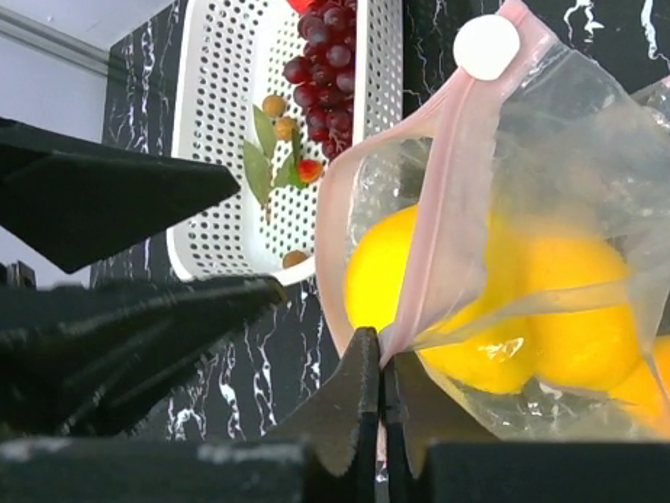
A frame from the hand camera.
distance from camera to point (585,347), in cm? 22.8 cm
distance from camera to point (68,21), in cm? 87.2 cm
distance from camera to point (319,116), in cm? 50.3 cm
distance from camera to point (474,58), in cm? 14.6 cm
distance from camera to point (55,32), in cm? 88.9 cm
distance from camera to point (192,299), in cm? 16.8 cm
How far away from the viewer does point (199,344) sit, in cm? 18.1 cm
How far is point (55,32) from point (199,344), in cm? 87.4 cm
